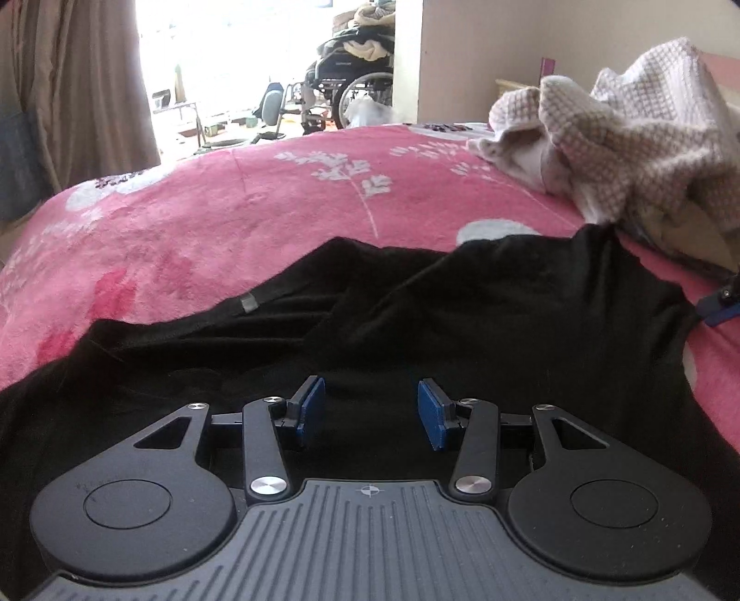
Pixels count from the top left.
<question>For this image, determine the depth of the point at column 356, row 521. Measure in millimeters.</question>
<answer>That's 52 mm.</answer>
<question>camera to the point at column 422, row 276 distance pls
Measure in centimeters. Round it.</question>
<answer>The depth is 23 cm.</answer>
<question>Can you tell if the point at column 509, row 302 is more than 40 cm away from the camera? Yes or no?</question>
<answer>no</answer>
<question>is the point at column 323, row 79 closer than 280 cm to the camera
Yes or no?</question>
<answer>yes</answer>
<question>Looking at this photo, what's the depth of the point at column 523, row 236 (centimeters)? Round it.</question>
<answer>29 cm from the camera.</answer>
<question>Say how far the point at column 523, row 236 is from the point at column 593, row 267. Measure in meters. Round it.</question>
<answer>~0.07 m</answer>
